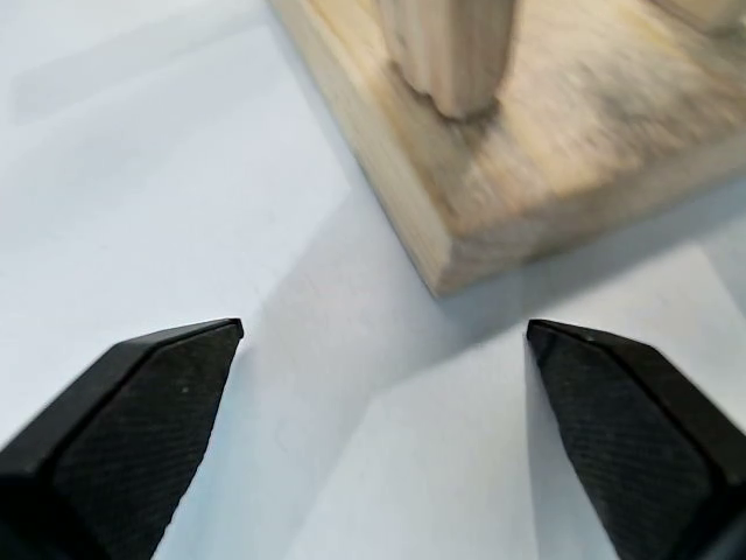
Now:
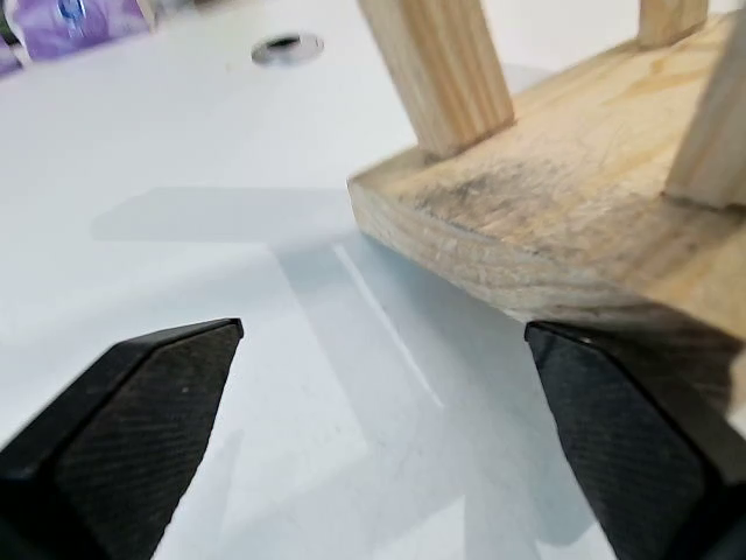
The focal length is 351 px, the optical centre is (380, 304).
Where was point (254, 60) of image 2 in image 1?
out of view
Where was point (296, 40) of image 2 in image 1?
out of view
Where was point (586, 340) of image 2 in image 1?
on the gripper
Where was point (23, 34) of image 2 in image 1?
out of view
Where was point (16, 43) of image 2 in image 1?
out of view
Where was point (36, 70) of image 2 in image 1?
out of view
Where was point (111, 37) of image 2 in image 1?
out of view
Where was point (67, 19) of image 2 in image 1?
out of view
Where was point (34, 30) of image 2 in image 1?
out of view
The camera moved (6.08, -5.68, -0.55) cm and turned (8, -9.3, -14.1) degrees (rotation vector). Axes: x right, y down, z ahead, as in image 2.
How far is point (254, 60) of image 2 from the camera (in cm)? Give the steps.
Match in image 1: out of view, so can't triangulate
Depth by eye ~ 30.6 cm
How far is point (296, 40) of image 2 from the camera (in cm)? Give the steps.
Match in image 1: out of view, so can't triangulate
Depth by eye ~ 32.6 cm
